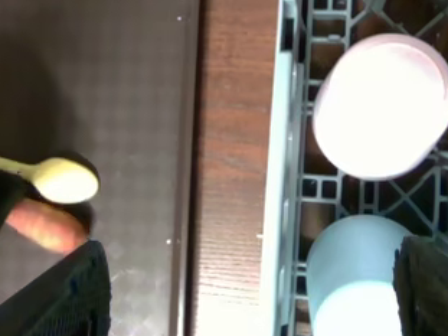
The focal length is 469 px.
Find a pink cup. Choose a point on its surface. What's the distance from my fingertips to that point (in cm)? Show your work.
Where the fingertips would meet: pixel (242, 279), depth ≈ 9.5 cm
Pink cup: pixel (383, 108), depth ≈ 21.0 cm
Ahead = object depth - fingertip depth = 21.0 - 9.5 = 11.5 cm
Right of the fingertips ≈ 6.3 cm
Down from the fingertips ≈ -3.4 cm
Straight-line distance = sqrt(ahead^2 + right^2 + down^2) = sqrt(11.5^2 + 6.3^2 + (-3.4)^2) = 13.5 cm
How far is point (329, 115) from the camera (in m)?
0.221
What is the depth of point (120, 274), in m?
0.359
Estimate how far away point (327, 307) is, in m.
0.213
